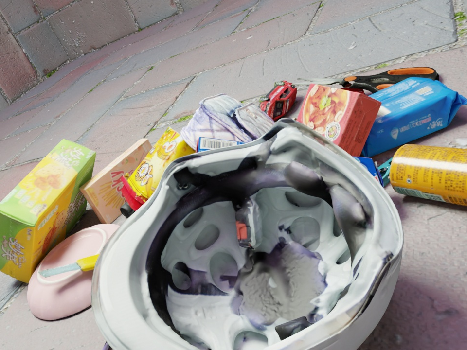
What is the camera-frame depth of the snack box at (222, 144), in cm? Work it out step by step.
Edge pixels: (198, 139), (380, 172)
Real size across the view ≈ 21.1 cm
Size in pixels = √((380 − 198)² + (172 − 139)²) = 185 px
Focal length ≈ 450 px
Depth = focal length × real size ÷ size in pixels = 450 × 21.1 ÷ 185 = 51.3 cm
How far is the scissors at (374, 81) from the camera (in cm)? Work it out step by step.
Edge pixels: (293, 85), (435, 70)
Real size across the view ≈ 24.0 cm
Size in pixels = √((435 − 293)² + (85 − 70)²) = 143 px
Depth = focal length × real size ÷ size in pixels = 450 × 24.0 ÷ 143 = 75.5 cm
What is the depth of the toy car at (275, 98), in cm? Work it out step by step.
Edge pixels: (293, 84), (266, 113)
Real size across the view ≈ 7.5 cm
Size in pixels = √((293 − 266)² + (113 − 84)²) = 40 px
Depth = focal length × real size ÷ size in pixels = 450 × 7.5 ÷ 40 = 84.4 cm
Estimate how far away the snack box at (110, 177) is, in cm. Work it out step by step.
Edge pixels: (86, 200), (151, 146)
Real size across the view ≈ 15.5 cm
Size in pixels = √((151 − 86)² + (200 − 146)²) = 85 px
Depth = focal length × real size ÷ size in pixels = 450 × 15.5 ÷ 85 = 82.1 cm
